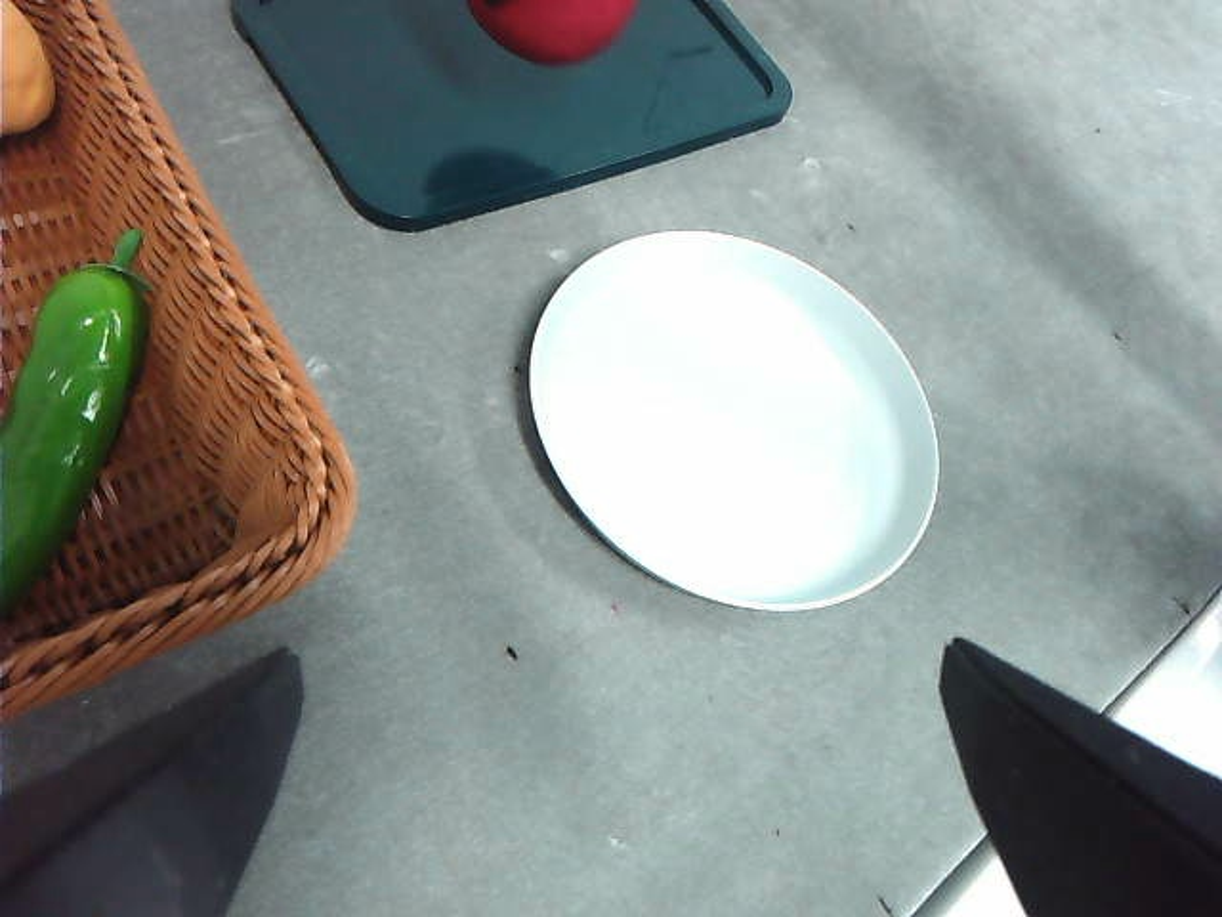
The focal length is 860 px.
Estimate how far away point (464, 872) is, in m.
0.278
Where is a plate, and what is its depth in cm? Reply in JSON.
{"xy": [736, 421], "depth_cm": 38.6}
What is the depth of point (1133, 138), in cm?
60.1
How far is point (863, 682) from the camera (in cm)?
34.8
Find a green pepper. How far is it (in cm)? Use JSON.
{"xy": [62, 421], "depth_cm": 26.9}
